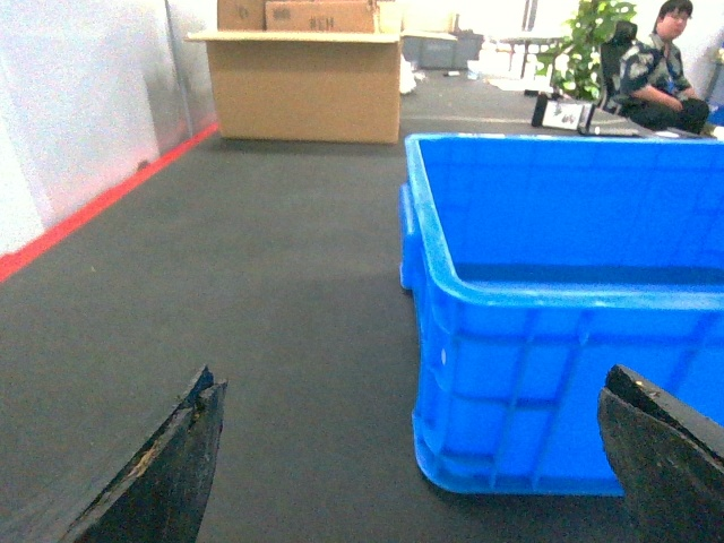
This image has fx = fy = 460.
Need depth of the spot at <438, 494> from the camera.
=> 0.317m from the camera.
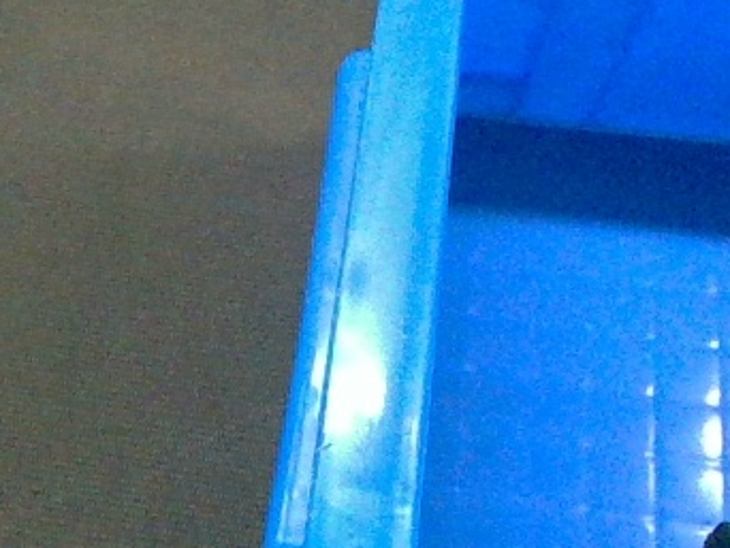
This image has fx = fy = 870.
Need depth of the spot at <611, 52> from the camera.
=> 0.309m from the camera.
